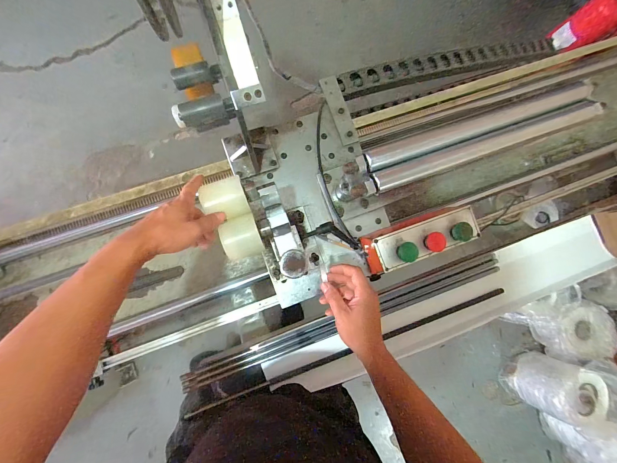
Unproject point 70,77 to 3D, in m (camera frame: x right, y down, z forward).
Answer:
(-1.137, -0.735, 1.347)

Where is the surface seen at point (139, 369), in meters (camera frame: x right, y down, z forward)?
(-0.763, 0.623, 1.276)

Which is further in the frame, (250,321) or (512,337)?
(512,337)

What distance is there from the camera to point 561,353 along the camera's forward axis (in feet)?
4.250

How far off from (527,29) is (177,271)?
182.4 cm

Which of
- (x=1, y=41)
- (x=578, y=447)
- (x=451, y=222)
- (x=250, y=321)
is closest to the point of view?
(x=451, y=222)

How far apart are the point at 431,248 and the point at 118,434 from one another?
1.532m

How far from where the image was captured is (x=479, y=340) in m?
1.456

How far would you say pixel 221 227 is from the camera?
458 millimetres

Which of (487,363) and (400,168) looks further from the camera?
(487,363)

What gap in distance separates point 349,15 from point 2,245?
182.2cm

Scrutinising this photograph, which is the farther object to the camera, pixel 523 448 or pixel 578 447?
pixel 523 448

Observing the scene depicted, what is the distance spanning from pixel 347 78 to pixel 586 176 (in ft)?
2.621

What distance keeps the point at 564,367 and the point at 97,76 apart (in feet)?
8.407

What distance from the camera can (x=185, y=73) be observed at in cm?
44.9

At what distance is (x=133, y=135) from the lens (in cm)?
135.9

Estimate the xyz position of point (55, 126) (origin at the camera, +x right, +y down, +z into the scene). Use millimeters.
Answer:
(-1189, -493, 1322)

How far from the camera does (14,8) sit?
1.284m

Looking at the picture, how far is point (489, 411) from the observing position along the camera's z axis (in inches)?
55.49

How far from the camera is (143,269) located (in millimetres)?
681

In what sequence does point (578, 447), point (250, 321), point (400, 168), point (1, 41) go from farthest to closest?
point (1, 41) > point (578, 447) > point (250, 321) > point (400, 168)

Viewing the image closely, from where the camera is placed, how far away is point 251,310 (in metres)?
0.700

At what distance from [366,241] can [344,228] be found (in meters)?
0.056
